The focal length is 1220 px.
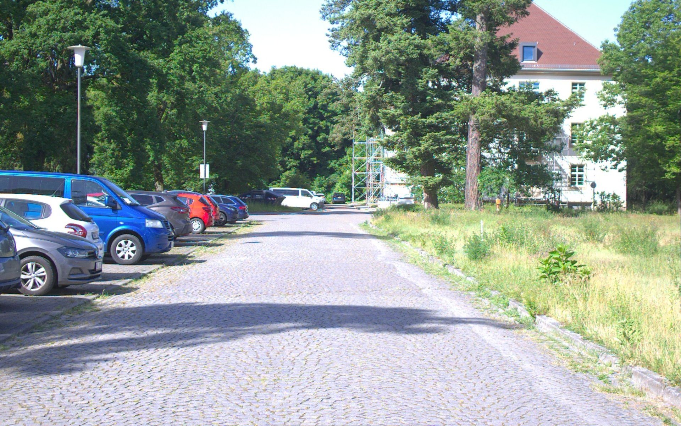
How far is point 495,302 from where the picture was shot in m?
17.6

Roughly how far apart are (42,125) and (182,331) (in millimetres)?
61942

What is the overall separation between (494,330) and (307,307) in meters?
2.92

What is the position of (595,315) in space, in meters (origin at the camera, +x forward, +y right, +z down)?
(13.57, 2.87, 1.18)

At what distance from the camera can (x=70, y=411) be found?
8319 mm

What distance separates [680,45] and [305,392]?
69.3 meters

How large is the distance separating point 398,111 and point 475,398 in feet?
191

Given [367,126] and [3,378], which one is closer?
[3,378]

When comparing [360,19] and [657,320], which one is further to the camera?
[360,19]

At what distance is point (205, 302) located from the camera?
16654mm

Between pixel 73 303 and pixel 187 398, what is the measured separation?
27.9 feet

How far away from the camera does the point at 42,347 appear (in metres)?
12.2

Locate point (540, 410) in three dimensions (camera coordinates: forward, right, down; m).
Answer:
(8.72, 1.45, 1.44)

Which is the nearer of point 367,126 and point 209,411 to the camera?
point 209,411

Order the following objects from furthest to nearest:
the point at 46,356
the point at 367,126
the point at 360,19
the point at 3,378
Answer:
1. the point at 367,126
2. the point at 360,19
3. the point at 46,356
4. the point at 3,378

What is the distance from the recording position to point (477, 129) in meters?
72.7

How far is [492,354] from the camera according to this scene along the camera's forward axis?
11.6m

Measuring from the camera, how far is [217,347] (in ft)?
38.5

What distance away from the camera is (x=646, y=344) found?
11.2 m

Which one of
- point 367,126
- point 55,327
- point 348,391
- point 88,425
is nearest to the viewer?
point 88,425

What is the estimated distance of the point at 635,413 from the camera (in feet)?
29.2

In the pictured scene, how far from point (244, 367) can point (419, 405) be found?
7.21 ft

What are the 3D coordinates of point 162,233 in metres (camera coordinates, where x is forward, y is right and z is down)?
(26.34, -3.81, 0.53)
